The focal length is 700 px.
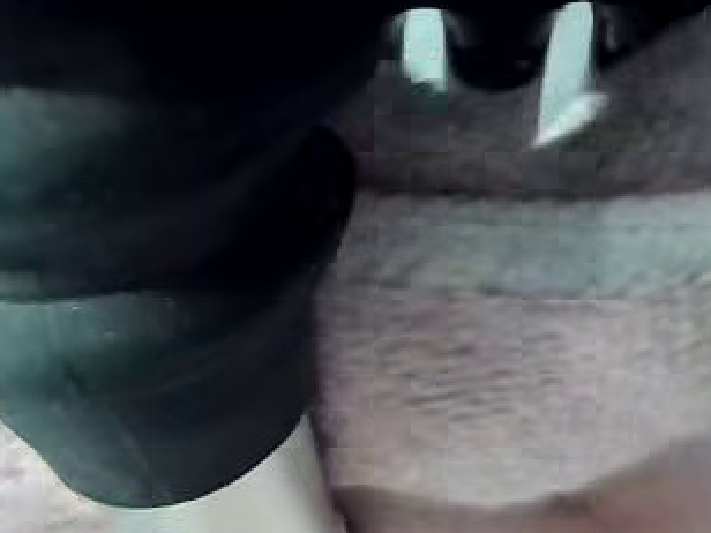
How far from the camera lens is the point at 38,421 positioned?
72 mm

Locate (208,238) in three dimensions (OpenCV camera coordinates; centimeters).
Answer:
(-1.3, -0.3, 6.6)

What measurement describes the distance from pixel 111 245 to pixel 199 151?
11 mm

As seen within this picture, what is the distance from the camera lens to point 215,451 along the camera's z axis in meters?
0.079

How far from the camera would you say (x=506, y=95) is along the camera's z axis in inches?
4.43

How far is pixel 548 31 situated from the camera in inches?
4.24

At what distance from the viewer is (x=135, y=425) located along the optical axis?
0.239ft

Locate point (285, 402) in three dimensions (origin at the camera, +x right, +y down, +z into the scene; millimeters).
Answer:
(-8, 16, 85)

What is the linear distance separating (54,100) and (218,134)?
1.2 cm

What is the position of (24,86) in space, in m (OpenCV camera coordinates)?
(-0.022, -0.012, 0.050)

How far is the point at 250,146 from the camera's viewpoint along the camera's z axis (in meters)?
0.062

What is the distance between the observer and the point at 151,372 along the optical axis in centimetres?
6.9

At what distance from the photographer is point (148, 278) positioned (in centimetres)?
6.5

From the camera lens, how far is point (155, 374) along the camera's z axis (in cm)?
6.9
